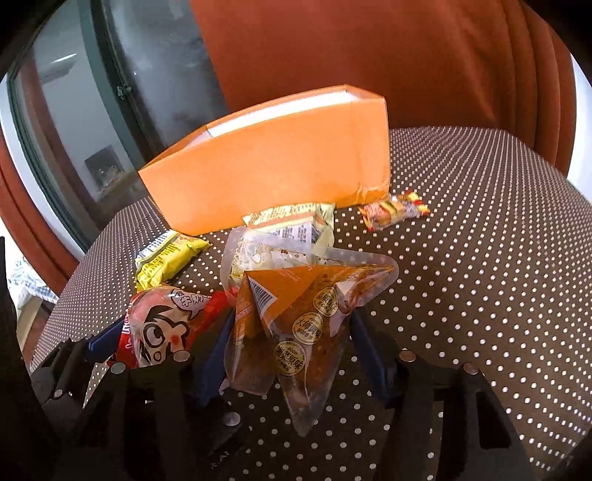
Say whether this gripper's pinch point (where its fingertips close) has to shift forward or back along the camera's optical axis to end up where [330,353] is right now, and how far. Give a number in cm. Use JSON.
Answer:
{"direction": "back", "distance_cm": 2.6}

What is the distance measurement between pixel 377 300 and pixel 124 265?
14.45 inches

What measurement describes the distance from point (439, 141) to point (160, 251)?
1.557 ft

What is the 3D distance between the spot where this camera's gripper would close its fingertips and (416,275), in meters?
0.102

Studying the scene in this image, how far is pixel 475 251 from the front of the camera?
161mm

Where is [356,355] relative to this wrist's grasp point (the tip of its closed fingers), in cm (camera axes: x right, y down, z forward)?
(3.9, 3.0, 0.4)

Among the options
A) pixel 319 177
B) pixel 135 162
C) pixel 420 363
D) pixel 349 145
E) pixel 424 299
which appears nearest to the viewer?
pixel 420 363

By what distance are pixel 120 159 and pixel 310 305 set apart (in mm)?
1008

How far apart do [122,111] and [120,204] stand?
0.554 metres

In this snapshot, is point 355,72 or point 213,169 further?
point 355,72

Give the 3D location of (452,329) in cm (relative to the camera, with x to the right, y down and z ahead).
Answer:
(10.8, 5.3, 12.3)

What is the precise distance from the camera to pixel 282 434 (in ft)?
0.350

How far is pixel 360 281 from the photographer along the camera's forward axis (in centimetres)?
11.9

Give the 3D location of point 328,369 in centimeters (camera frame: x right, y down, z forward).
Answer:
(1.6, 5.7, 10.1)

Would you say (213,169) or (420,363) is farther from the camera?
(213,169)

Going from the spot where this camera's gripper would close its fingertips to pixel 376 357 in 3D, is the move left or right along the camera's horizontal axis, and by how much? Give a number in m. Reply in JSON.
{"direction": "right", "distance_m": 0.030}

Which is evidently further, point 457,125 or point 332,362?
point 457,125

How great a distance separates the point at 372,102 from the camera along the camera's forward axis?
168mm

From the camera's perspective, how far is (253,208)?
26.0 centimetres

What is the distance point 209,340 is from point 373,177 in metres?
0.215

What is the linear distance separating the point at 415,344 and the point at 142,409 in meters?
0.152

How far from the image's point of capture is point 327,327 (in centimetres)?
10.5

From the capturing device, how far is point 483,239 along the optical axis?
162 millimetres

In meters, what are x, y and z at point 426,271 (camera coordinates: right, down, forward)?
(0.106, 0.016, 0.162)

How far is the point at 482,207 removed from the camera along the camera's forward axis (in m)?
0.190

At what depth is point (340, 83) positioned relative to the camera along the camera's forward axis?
0.352 meters

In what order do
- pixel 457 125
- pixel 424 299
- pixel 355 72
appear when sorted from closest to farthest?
pixel 424 299
pixel 355 72
pixel 457 125
